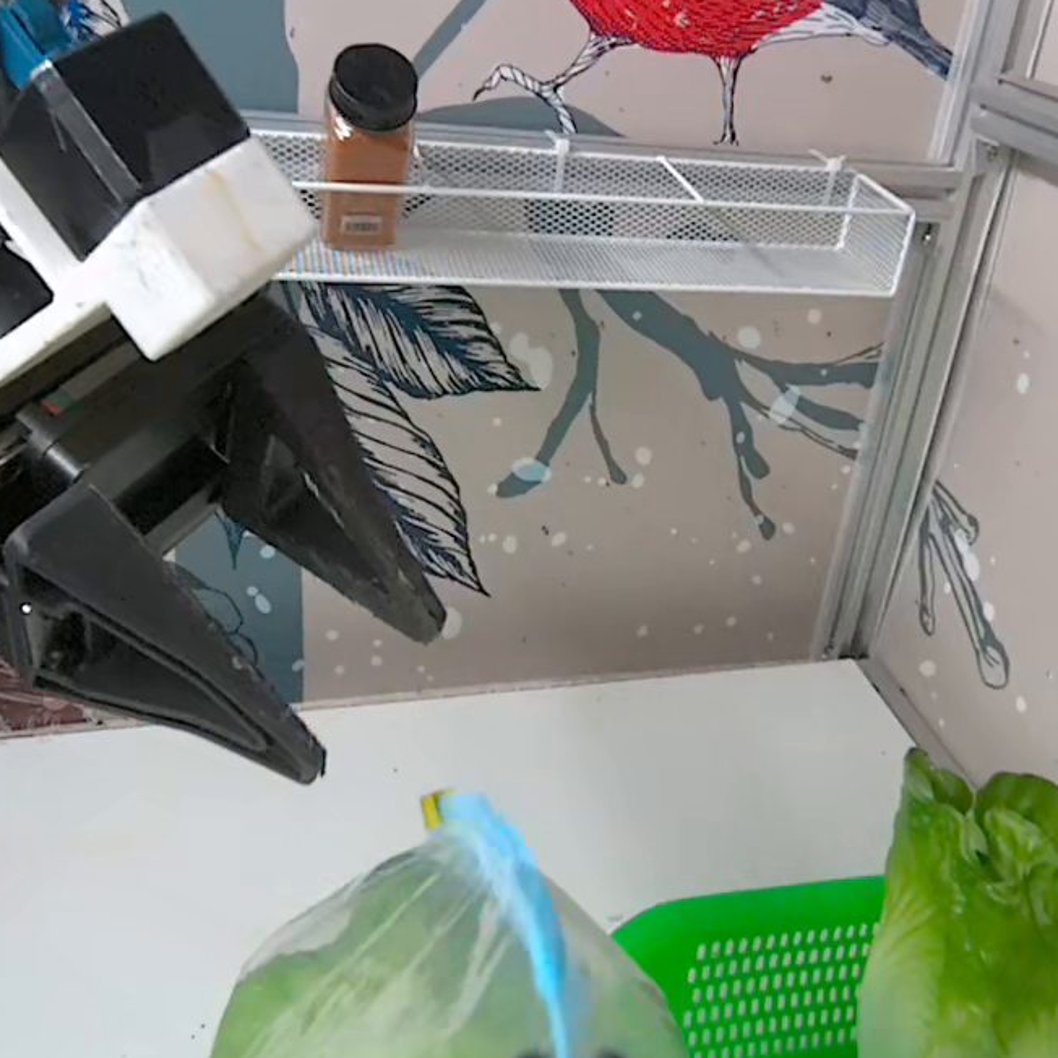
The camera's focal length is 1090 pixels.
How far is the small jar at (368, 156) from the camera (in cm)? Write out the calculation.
Physical size ≈ 10.5 cm
Opposite edges: (364, 249), (374, 44)
Apparent size = √((374 - 364)² + (249 - 44)²) = 205 px
Depth = focal length × physical size / apparent size = 1090 × 10.5 / 205 = 55.8 cm
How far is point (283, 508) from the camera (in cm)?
30.2
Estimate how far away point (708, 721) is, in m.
0.812
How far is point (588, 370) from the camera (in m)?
0.789
